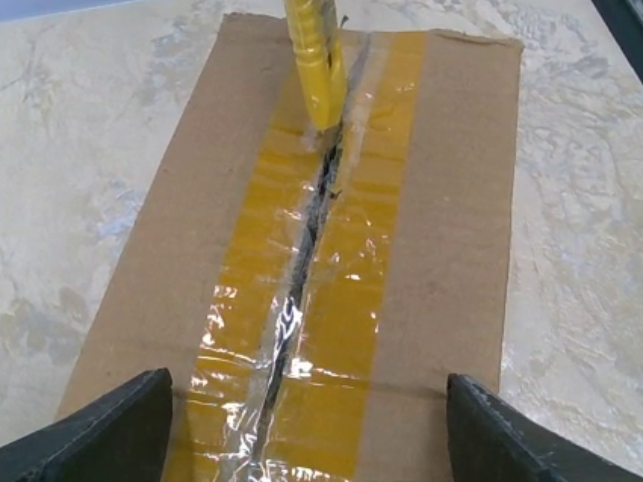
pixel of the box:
(451, 225)
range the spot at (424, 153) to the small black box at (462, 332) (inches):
Not visible
